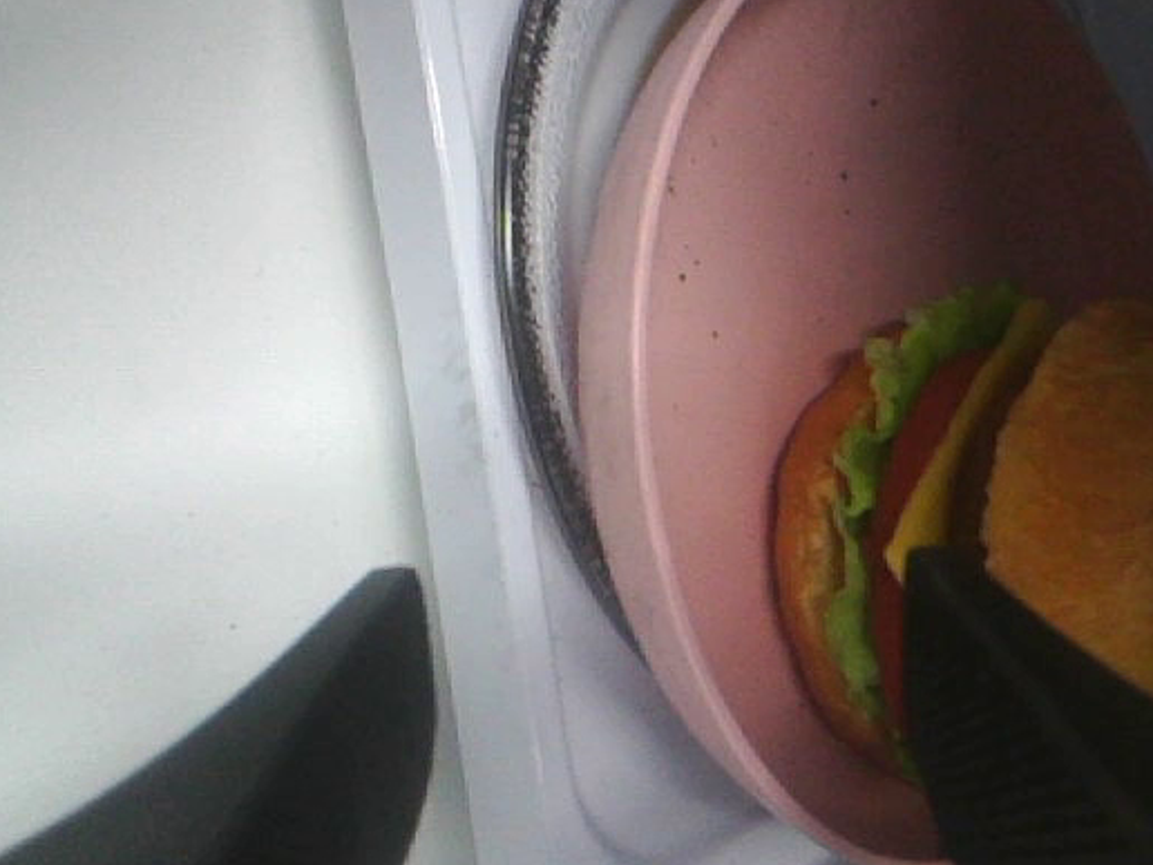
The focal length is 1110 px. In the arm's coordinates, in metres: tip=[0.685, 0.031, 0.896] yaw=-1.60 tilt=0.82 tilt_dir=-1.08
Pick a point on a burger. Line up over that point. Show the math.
Burger: pixel (1055, 544)
Going straight down, the gripper lands at: (192, 555)
Gap right in the image ≈ 0.107 m
Gap up in the image ≈ 0.004 m
Image right, in the arm's axes = (cos(yaw), sin(yaw)) = (cos(-1.60), sin(-1.60)) = (-0.029, -1.000)
Image up, in the arm's axes = (-sin(yaw), cos(yaw)) = (1.000, -0.029)
Move = gap right × image right + gap up × image up = 0.107 × (-0.029, -1.000) + 0.004 × (1.000, -0.029) = (0.001, -0.107) m
New position = tip + move = (0.685, 0.031) + (0.001, -0.107) = (0.686, -0.076) m
Distance to move = √(0.001² + (-0.107)²) = 0.107 m
Lined up already (within 0.02 m)? 0.107 ≥ 0.02, so no
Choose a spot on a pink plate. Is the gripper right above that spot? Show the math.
Pink plate: pixel (832, 251)
Going straight down, the gripper lands at: (192, 555)
Gap right in the image ≈ 0.136 m
Gap up in the image ≈ 0.063 m
Image right, in the arm's axes = (cos(yaw), sin(yaw)) = (cos(-1.60), sin(-1.60)) = (-0.029, -1.000)
Image up, in the arm's axes = (-sin(yaw), cos(yaw)) = (1.000, -0.029)
Move = gap right × image right + gap up × image up = 0.136 × (-0.029, -1.000) + 0.063 × (1.000, -0.029) = (0.059, -0.138) m
New position = tip + move = (0.685, 0.031) + (0.059, -0.138) = (0.744, -0.107) m
Distance to move = √(0.059² + (-0.138)²) = 0.150 m
Lined up (within 0.02 m)? 0.150 ≥ 0.02, so no
